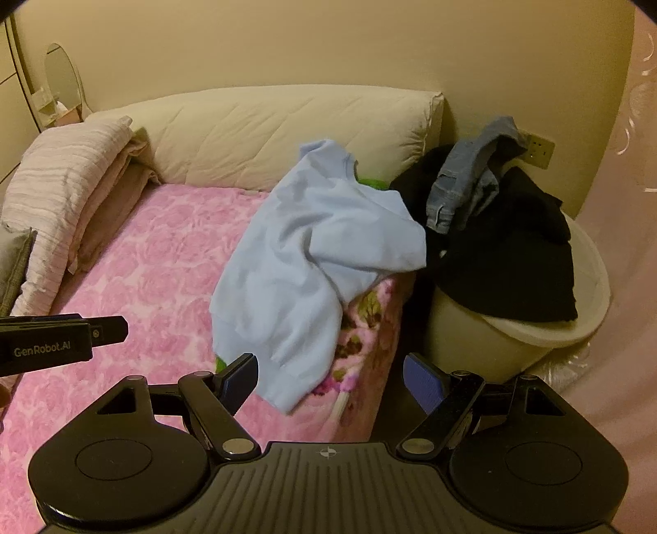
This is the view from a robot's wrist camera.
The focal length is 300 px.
(1) Find the depth of the spot at 493,525. (in millimetres) Roughly is fine. Format: JSON
Solution: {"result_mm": 34}
(2) Depth of the spot at 475,391 from the viewer? (in millimetres) Roughly is fine. Format: JSON
Solution: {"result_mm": 80}
(3) Judging from the image, how far is the spot at 201,185 from the spot at 452,169? (in millimetres) Roughly is fine. Format: JSON
Solution: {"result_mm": 733}
(4) How long would a straight line from the spot at 451,104 to the spot at 137,358 be? (in millimetres) Roughly is fine. Format: JSON
Solution: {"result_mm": 976}
